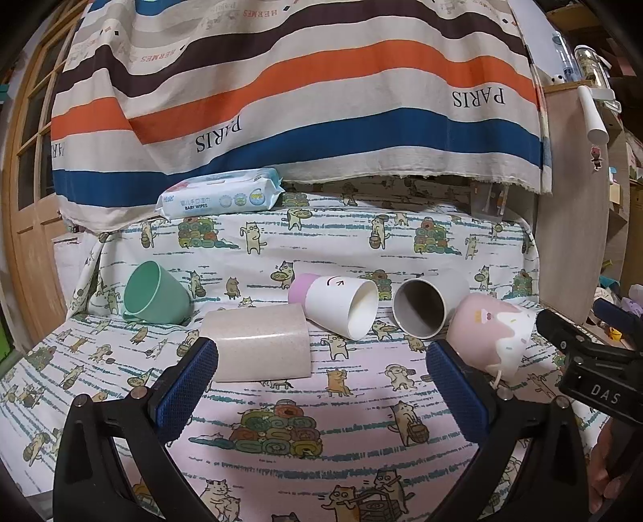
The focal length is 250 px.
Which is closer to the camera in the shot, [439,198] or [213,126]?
[213,126]

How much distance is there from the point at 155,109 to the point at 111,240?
0.251 metres

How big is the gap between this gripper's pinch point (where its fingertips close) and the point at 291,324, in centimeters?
9.5

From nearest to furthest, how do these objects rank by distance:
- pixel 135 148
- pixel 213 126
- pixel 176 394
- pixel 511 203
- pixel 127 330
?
1. pixel 176 394
2. pixel 127 330
3. pixel 135 148
4. pixel 213 126
5. pixel 511 203

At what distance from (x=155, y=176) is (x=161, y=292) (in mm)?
237

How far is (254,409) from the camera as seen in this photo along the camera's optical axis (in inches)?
7.62

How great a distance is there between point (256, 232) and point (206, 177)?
0.151 m

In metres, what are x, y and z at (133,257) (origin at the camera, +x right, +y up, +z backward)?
(-0.341, 0.020, -0.359)

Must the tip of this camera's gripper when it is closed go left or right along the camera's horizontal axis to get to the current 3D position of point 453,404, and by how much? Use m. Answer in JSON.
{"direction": "right", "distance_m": 0.051}

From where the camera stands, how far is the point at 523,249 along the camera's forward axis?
429 millimetres

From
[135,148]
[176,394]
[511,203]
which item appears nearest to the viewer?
[176,394]

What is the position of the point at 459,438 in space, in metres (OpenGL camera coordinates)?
(0.119, -0.145, -0.148)

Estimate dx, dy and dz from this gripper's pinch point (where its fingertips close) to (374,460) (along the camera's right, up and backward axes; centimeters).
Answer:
(4.1, -11.1, -1.3)

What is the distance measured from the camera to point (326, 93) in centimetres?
34.1

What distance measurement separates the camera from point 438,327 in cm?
28.9

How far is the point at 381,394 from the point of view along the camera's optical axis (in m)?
0.214

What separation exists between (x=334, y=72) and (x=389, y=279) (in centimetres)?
37.3

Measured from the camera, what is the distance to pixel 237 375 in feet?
0.713

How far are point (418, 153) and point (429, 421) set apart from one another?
0.353m

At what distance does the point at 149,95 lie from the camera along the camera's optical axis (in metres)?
0.289

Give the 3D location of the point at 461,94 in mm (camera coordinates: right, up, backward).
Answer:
(277, 341, -335)

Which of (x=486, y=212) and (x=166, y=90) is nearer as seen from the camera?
(x=166, y=90)

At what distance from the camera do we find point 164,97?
0.977ft

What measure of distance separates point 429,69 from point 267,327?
1.499 feet

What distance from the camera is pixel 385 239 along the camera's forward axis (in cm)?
38.5

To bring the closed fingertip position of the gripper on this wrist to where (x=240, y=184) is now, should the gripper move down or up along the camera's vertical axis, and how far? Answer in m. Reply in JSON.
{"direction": "up", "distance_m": 0.163}
